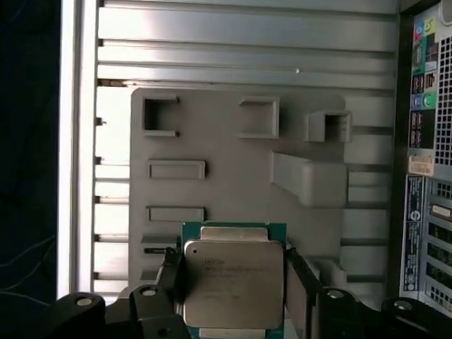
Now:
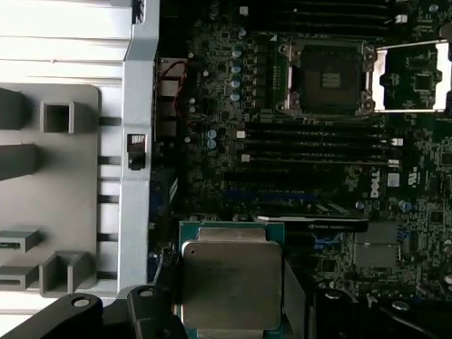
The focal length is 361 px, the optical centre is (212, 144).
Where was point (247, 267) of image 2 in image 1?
moved
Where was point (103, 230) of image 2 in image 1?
[345, 235]
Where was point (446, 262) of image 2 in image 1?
out of view
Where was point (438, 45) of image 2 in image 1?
out of view
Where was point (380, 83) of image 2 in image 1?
out of view
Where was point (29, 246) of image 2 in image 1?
hidden
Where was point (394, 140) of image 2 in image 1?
out of view
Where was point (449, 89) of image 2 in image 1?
out of view
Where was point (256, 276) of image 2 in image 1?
moved
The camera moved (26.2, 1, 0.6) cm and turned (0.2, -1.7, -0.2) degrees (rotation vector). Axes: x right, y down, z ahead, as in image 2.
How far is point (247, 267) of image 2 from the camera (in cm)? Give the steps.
In image 1: it moved, so can't triangulate
Depth by eye ≈ 15.3 cm
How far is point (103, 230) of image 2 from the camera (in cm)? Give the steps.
In image 1: (345, 235)
Lens distortion: small
Corrected for the turn = (345, 235) rotated by (-0.2, 1.7, 0.2) degrees = (357, 238)
Parallax in x = 357 − 103 = 254 px
Pixels from centre = 357 − 212 = 145 px
Depth = (focal length × move right − pixels from centre × move ahead) ÷ parallax = (361 × 26.2 − 145 × 0.6) ÷ 254 = (9458.2 − 87) ÷ 254 = 9371.2 ÷ 254 = 36.9 cm
